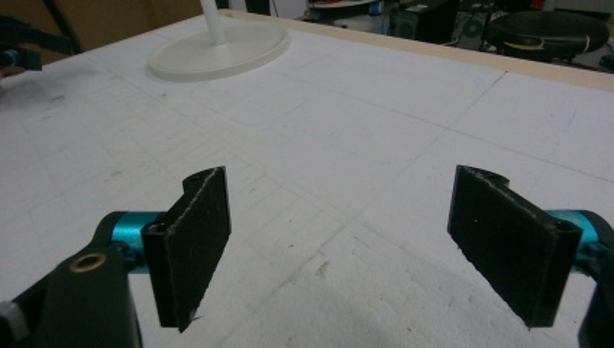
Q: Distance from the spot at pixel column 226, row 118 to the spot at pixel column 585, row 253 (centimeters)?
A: 29.4
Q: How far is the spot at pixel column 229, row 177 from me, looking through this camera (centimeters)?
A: 24.3
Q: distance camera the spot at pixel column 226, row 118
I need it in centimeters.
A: 31.5
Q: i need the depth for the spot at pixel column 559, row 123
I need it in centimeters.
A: 24.4
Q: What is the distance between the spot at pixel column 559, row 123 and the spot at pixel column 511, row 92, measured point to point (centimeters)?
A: 5.8
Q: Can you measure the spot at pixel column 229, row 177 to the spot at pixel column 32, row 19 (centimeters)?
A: 183.0
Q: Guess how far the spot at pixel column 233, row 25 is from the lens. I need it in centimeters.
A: 53.7
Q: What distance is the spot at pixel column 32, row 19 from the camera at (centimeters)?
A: 143.5
